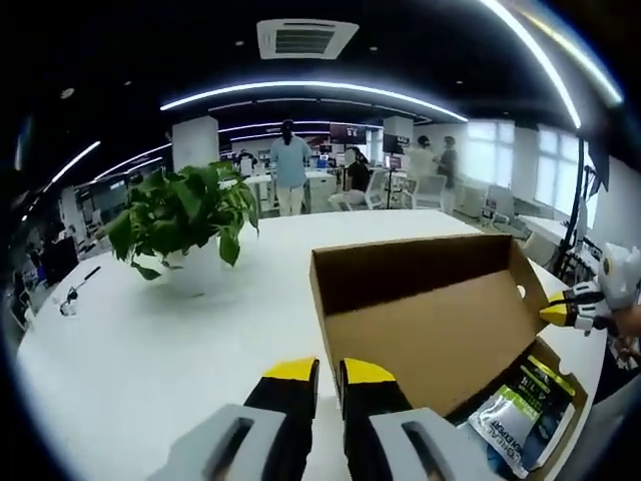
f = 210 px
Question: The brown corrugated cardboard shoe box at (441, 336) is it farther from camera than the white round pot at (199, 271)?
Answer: No

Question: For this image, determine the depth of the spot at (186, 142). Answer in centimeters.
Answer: 364.0 cm

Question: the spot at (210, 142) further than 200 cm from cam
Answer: Yes

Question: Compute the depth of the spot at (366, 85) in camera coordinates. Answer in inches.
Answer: 114.9 in

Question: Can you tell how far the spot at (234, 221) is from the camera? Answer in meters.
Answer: 0.413 m

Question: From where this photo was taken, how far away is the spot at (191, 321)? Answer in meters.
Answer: 0.343 m

